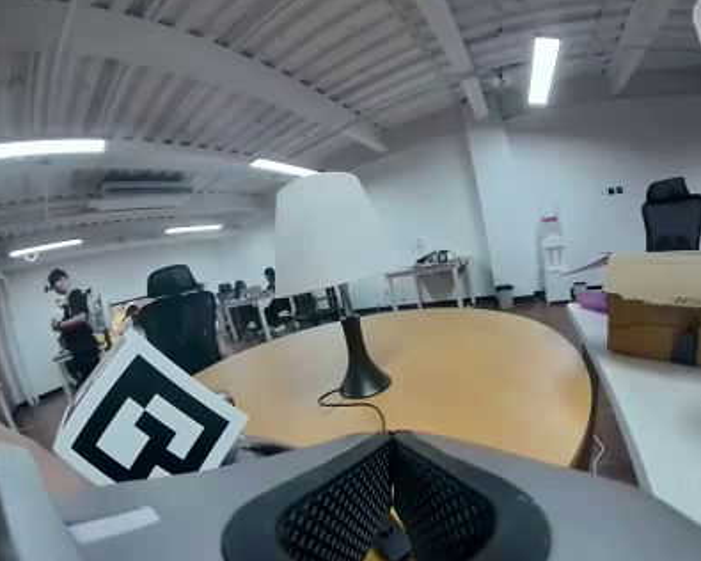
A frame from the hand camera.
Q: How much distance separates the camera from the spot at (380, 157) (metres)? Round it.
A: 4.3
Q: Which of the two, the spot at (398, 70) or the spot at (235, 261), is further from the camera?
A: spot at (235, 261)
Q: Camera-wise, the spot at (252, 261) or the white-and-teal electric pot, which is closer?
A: not found
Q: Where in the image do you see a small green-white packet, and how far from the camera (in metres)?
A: can't see any small green-white packet
Q: Does this frame include the lamp? Reply YES or NO.
A: YES
